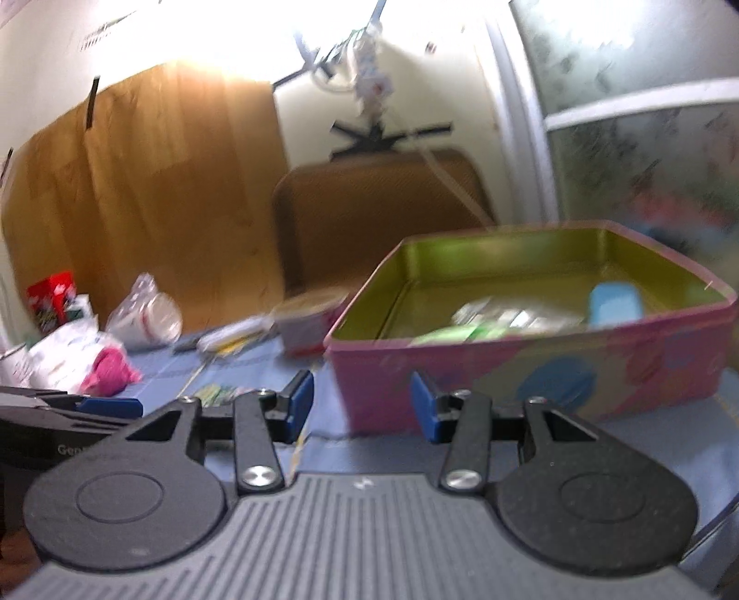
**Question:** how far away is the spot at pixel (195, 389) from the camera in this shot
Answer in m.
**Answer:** 0.333 metres

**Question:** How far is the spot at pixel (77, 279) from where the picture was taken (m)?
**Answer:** 0.575 metres

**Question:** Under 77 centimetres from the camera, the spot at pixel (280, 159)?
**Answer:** Yes

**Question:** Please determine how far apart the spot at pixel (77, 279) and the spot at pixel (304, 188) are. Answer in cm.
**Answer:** 55.2 centimetres

